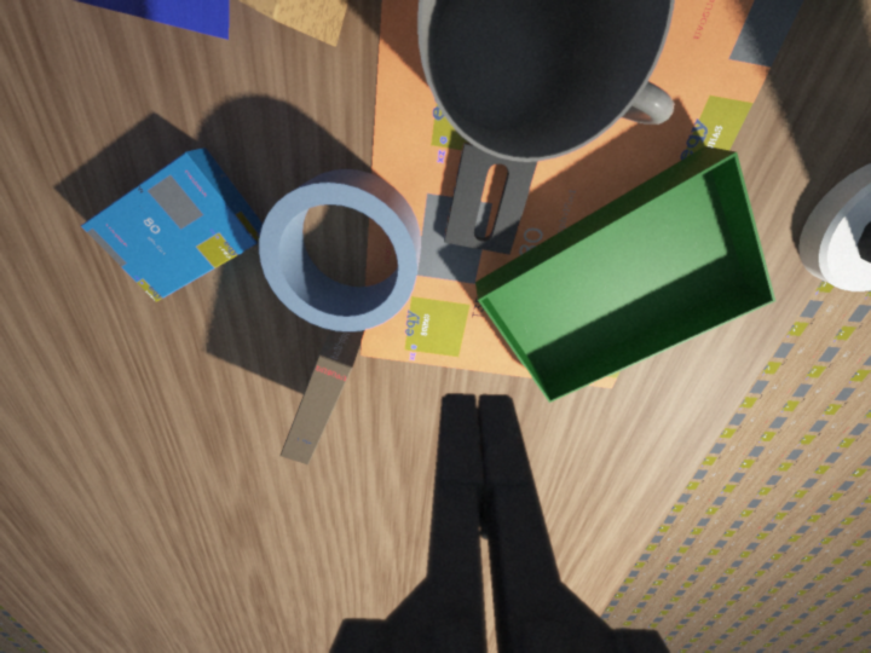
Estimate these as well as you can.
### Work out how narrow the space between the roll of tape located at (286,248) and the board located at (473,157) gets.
17mm.

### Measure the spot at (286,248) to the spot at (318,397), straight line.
105mm.

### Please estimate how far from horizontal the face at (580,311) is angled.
0 degrees.

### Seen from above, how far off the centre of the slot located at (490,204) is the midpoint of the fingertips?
30mm.

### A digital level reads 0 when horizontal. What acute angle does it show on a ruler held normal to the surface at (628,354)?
0 degrees.

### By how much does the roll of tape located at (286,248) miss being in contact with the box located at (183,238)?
12mm.

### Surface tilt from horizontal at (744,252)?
90 degrees.

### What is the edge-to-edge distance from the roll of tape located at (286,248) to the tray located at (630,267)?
47mm.

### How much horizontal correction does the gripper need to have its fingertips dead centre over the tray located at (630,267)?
126mm.

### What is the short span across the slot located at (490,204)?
14mm.

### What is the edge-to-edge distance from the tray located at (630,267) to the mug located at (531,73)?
54mm.

